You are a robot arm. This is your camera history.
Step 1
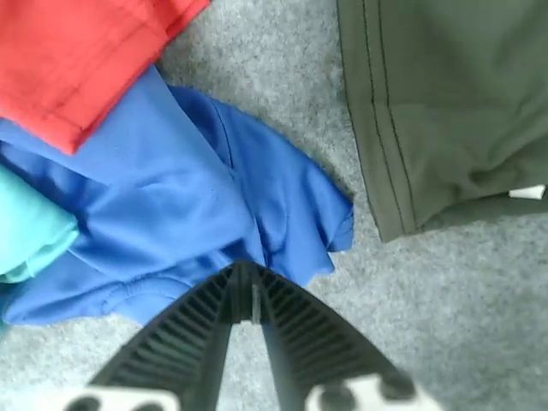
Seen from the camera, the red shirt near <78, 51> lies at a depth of 5.3 inches.
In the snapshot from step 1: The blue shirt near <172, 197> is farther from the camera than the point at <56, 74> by 1.5 inches.
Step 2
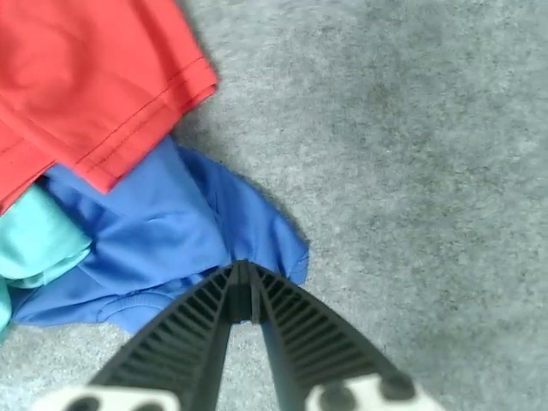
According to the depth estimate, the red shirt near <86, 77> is 7.7 inches from the camera.
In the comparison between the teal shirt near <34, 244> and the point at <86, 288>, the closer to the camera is the teal shirt near <34, 244>.
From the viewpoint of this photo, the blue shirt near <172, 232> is 8.6 inches away.
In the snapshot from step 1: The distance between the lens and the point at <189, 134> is 6.1 inches.
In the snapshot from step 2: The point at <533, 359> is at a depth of 10.1 inches.
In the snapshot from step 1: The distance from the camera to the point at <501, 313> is 8.3 inches.
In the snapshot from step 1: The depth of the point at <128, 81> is 5.6 inches.
